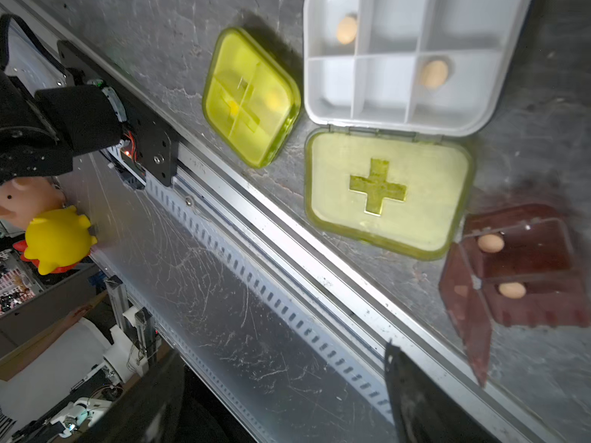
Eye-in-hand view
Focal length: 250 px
Measured left/right from the fingertips, the round beige pill near <346, 34> sits 31 millimeters right.
The white four-cell tray near <458, 26> sits 119 millimeters from the camera.
The white four-cell tray near <458, 26> is positioned to the gripper's right.
Depth-wise, along the approach, the round beige pill near <346, 34> lies in front of the fingers by 110 millimeters.
